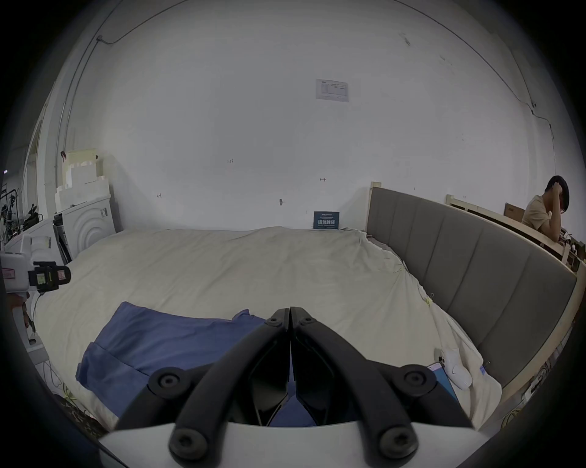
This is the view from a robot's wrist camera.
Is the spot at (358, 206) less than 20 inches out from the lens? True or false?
false
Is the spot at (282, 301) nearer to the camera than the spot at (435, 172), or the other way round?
The spot at (282, 301) is in front.
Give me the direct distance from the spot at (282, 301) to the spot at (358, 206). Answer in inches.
I'd say 35.6 inches.
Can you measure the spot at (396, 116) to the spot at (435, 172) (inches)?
Best guess: 21.8 inches.
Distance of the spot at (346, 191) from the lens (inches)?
43.8 inches, roughly.
